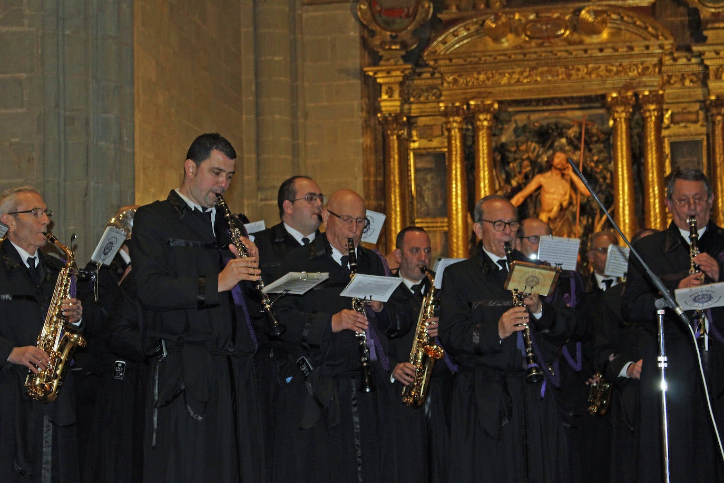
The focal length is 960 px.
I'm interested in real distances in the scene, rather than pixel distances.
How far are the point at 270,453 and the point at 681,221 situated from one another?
113 inches

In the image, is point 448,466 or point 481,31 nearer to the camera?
point 448,466

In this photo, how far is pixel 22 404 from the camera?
587 centimetres

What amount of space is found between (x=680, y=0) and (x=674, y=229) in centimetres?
754

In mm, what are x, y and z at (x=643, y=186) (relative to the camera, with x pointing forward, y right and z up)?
(11953, 3517, 681)

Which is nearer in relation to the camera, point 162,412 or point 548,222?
point 162,412

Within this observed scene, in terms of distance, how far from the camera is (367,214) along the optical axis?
7.53 metres

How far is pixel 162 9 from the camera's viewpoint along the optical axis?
1025 centimetres

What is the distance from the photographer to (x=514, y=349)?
222 inches

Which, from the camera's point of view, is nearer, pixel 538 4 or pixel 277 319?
pixel 277 319

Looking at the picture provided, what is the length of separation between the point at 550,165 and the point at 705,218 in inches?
256

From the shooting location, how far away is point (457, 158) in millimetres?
12250

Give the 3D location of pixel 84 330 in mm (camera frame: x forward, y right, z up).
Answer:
(6422, -1861, -596)

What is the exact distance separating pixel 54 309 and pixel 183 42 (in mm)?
5482

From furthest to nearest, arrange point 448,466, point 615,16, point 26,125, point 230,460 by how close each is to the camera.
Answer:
point 615,16
point 26,125
point 448,466
point 230,460

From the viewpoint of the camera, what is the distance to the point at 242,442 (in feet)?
16.1

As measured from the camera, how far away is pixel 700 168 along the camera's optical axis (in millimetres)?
12086

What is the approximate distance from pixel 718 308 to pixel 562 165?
6.63 meters

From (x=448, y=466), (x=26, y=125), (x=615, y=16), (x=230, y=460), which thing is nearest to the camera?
(x=230, y=460)

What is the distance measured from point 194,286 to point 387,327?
155 cm

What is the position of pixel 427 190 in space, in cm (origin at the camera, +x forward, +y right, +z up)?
(1264, 86, 67)

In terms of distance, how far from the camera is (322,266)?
5898mm

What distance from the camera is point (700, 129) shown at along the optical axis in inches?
475
